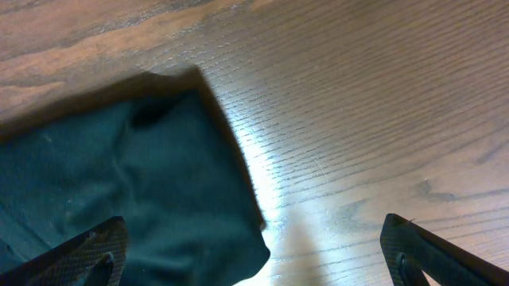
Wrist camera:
What's the spacing between the jaw tips and the black fabric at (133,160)?
14.3 cm.
